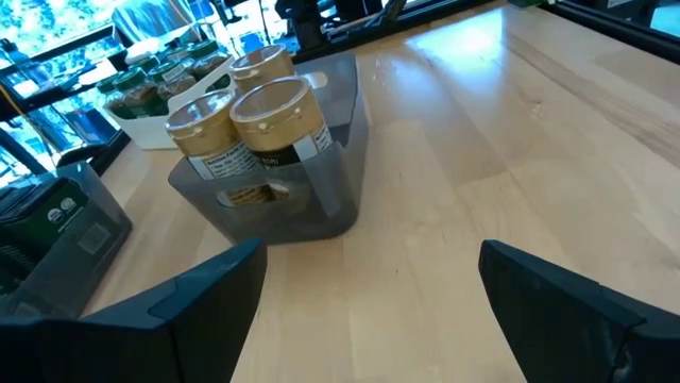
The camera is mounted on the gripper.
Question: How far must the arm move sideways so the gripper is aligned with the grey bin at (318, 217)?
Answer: 2.9 cm to the left.

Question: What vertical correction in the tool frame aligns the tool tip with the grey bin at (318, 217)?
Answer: 4.9 cm down.

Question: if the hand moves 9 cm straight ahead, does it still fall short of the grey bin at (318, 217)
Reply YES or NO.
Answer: YES.

